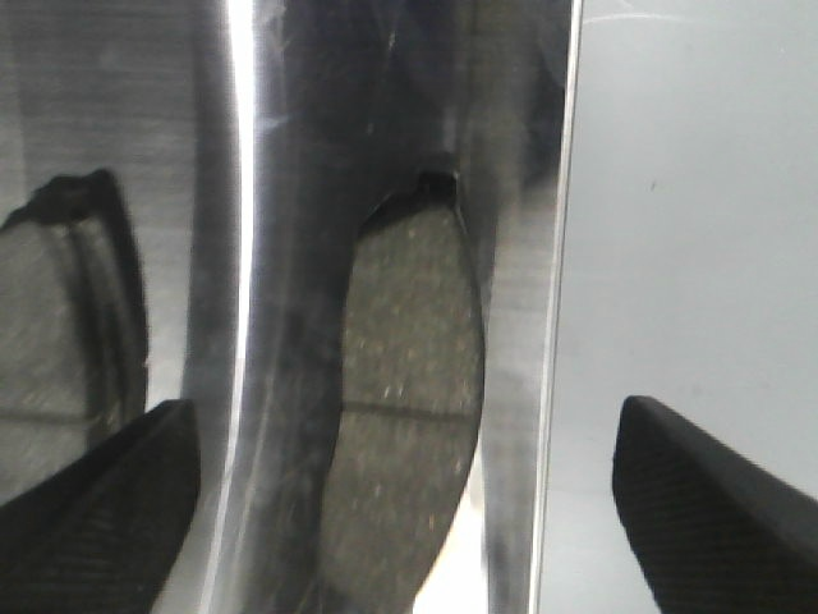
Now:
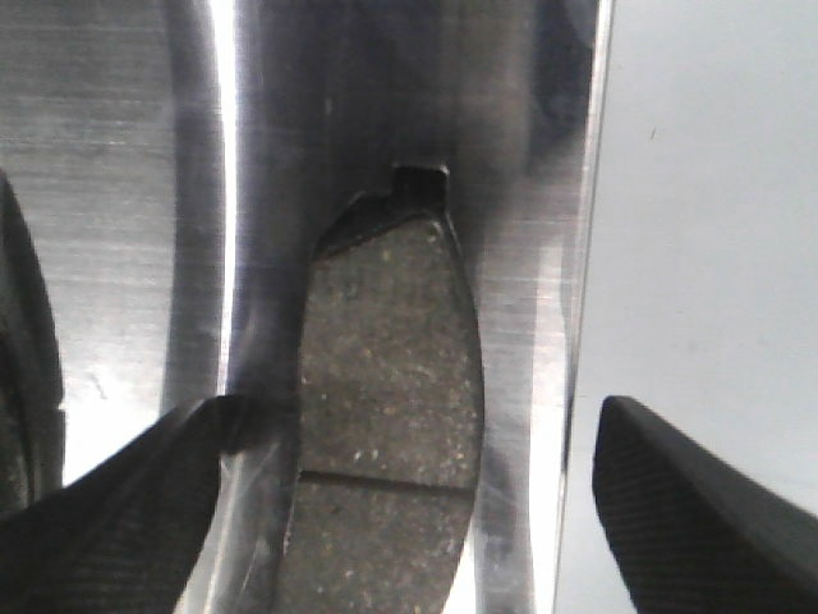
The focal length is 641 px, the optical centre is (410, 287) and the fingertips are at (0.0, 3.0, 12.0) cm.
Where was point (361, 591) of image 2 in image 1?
[387, 506]
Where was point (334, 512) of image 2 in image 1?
[367, 438]
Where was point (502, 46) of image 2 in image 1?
[498, 85]
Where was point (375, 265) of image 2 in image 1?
[403, 241]
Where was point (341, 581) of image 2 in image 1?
[372, 499]
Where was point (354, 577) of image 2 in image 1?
[382, 495]
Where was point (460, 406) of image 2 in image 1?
[465, 351]
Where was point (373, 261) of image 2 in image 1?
[402, 238]
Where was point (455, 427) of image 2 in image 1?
[461, 368]
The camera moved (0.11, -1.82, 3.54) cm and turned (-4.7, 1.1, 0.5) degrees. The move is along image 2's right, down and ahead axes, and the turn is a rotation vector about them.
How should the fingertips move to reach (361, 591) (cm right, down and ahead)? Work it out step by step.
In image 1: (387, 506)
Lens distortion: small
Corrected for the turn = (387, 506) rotated by (4.7, -1.1, -0.5) degrees = (377, 449)
Disparity in y = 449 − 591 = -142 px
Pixels from centre = 449 − 287 = 162 px
Depth = (focal length × move down − pixels from centre × move ahead) / disparity = (641 × (-1.82) − 162 × 3.54) / (-142) = (-1166.62 − 573.48) / (-142) = -1740.1 / (-142) = 12.3 cm
Right of the camera = (x − centre x) × depth / focal length = (361 − 410) × 12.3 / 641 = -0.9 cm
Down from the camera = (y − centre y) × depth / focal length = (591 − 287) × 12.3 / 641 = 5.8 cm
From the fingertips = (right, down, depth) − fingertips = (-0.9, 5.8, 12.3) − (0.0, 3.0, 12.0) = (-0.9, 2.8, 0.3) cm
Between the fingers? no
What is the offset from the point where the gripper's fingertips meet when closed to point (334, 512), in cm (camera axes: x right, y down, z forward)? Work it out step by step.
In image 1: (367, 438)
Lens distortion: small
Corrected for the turn = (367, 438) rotated by (4.7, -1.1, -0.5) degrees = (356, 384)
Disparity in y = 384 − 512 = -128 px
Pixels from centre = 384 − 287 = 97 px
Depth = (focal length × move down − pixels from centre × move ahead) / disparity = (641 × (-1.82) − 97 × 3.54) / (-128) = (-1166.62 − 343.38) / (-128) = -1510 / (-128) = 11.8 cm
Right of the camera = (x − centre x) × depth / focal length = (334 − 410) × 11.8 / 641 = -1.4 cm
Down from the camera = (y − centre y) × depth / focal length = (512 − 287) × 11.8 / 641 = 4.1 cm
From the fingertips = (right, down, depth) − fingertips = (-1.4, 4.1, 11.8) − (0.0, 3.0, 12.0) = (-1.4, 1.1, -0.2) cm
Between the fingers? yes
